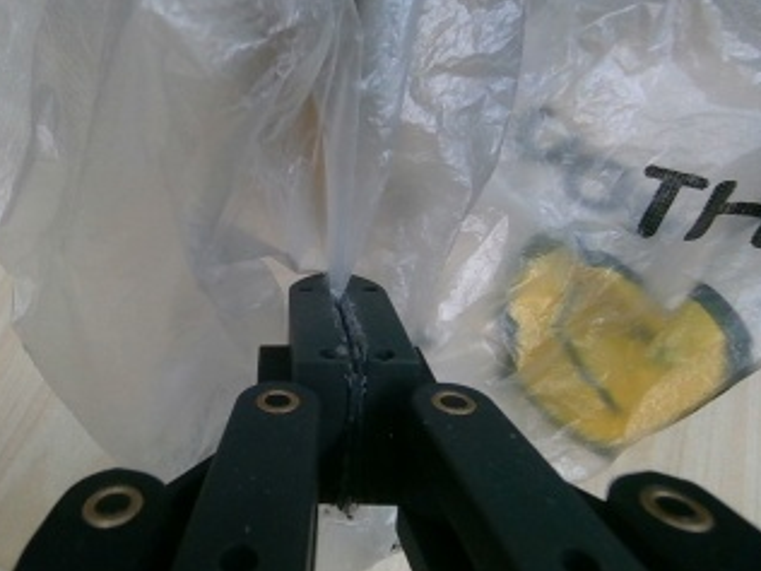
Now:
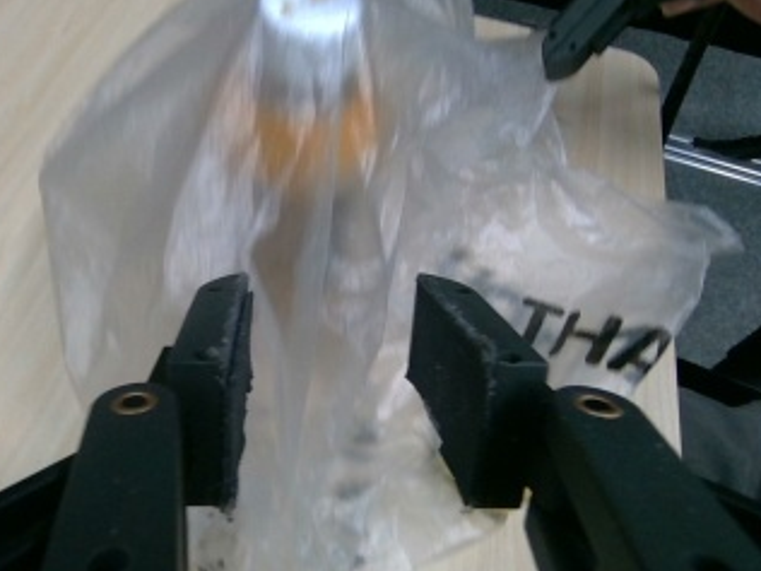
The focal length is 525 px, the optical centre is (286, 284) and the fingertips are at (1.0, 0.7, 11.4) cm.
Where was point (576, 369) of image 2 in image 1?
[738, 255]
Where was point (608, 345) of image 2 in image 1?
out of view
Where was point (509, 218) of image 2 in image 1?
[631, 54]
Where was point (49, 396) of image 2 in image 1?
out of view
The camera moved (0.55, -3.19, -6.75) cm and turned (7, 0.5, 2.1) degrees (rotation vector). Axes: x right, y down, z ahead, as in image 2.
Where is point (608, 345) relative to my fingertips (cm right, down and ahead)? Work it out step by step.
Match in image 1: out of view, so can't triangulate
Estimated depth ≈ 23.1 cm
Right of the camera = (x − centre x) × depth / focal length = (608 − 286) × 23.1 / 525 = 14.2 cm
Down from the camera = (y − centre y) × depth / focal length = (345 − 284) × 23.1 / 525 = 2.7 cm
Offset = (right, down, depth) − fingertips = (14.2, 2.7, 23.1) − (1.0, 0.7, 11.4) = (13.2, 2.0, 11.7) cm
Between the fingers? no
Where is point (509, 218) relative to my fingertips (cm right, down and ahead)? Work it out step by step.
Match in image 1: (631, 54)
Lens distortion: small
Without the rotation = (631, 54) rotated by (-7, -0.5, -2.1) degrees = (602, 116)
Shift in y = 116 − 218 = -102 px
Pixels from centre = 116 − 284 = -168 px
Depth = (focal length × move down − pixels from centre × move ahead) / shift = (525 × (-3.19) − (-168) × (-6.75)) / (-102) = (-1674.75 − 1134) / (-102) = -2808.75 / (-102) = 27.5 cm
Right of the camera = (x − centre x) × depth / focal length = (509 − 286) × 27.5 / 525 = 11.7 cm
Down from the camera = (y − centre y) × depth / focal length = (218 − 284) × 27.5 / 525 = -3.5 cm
Offset = (right, down, depth) − fingertips = (11.7, -3.5, 27.5) − (1.0, 0.7, 11.4) = (10.7, -4.2, 16.1) cm
Between the fingers? no
